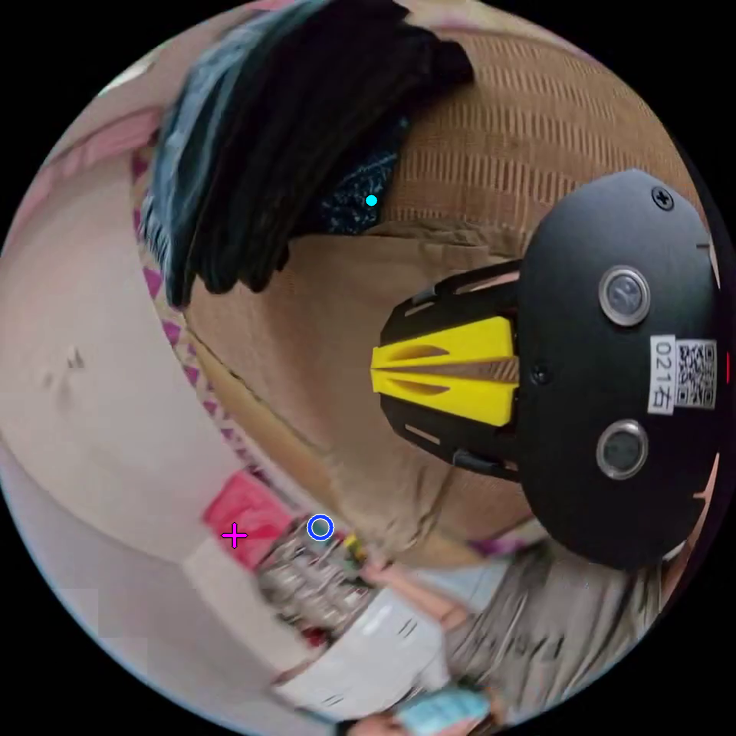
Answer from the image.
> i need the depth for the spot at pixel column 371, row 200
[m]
~0.31 m.
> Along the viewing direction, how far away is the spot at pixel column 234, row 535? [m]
~2.13 m.
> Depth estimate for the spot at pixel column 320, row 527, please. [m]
~2.72 m.
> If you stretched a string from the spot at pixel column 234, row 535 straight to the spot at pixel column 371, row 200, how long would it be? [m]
~3.83 m.
